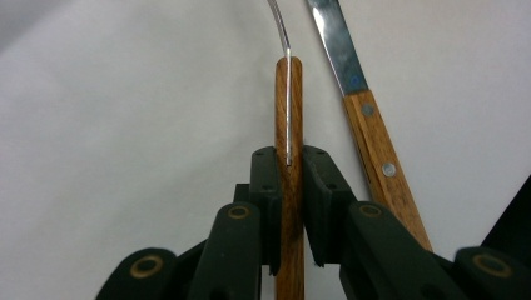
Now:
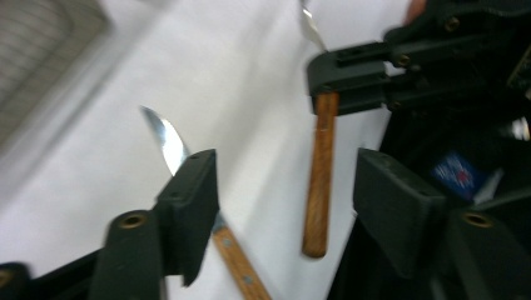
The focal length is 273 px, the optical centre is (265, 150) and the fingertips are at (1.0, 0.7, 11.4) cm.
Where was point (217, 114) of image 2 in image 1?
out of view
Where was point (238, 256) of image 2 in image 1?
[380, 133]
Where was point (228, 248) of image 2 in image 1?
[368, 117]
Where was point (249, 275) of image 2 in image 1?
[392, 164]
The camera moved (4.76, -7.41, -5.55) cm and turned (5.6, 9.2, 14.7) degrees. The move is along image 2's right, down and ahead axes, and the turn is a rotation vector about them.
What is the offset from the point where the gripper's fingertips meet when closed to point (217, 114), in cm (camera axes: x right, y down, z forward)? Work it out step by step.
In image 1: out of view, so can't triangulate
Depth by eye: about 21.6 cm
Right of the camera = (x - centre x) * depth / focal length = (217 - 265) * 21.6 / 273 = -3.8 cm
Down from the camera = (y - centre y) * depth / focal length = (114 - 150) * 21.6 / 273 = -2.8 cm
From the fingertips = (right, down, depth) - fingertips = (-3.8, -2.8, 21.6) - (1.0, 0.7, 11.4) = (-4.8, -3.5, 10.2) cm
Between the fingers? no
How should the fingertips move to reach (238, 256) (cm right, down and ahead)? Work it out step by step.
In image 1: (380, 133)
Lens distortion: small
Without the rotation = (380, 133) rotated by (-5.6, -9.2, -14.7) degrees = (327, 138)
Disparity in y = 138 - 256 = -118 px
Pixels from centre = 138 - 150 = -12 px
Depth = (focal length * move down - pixels from centre * move ahead) / disparity = (273 * (-7.41) - (-12) * (-5.55)) / (-118) = (-2022.93 - 66.6) / (-118) = -2089.53 / (-118) = 17.7 cm
Right of the camera = (x - centre x) * depth / focal length = (238 - 265) * 17.7 / 273 = -1.8 cm
Down from the camera = (y - centre y) * depth / focal length = (256 - 150) * 17.7 / 273 = 6.9 cm
From the fingertips = (right, down, depth) - fingertips = (-1.8, 6.9, 17.7) - (1.0, 0.7, 11.4) = (-2.8, 6.2, 6.3) cm
Between the fingers? no
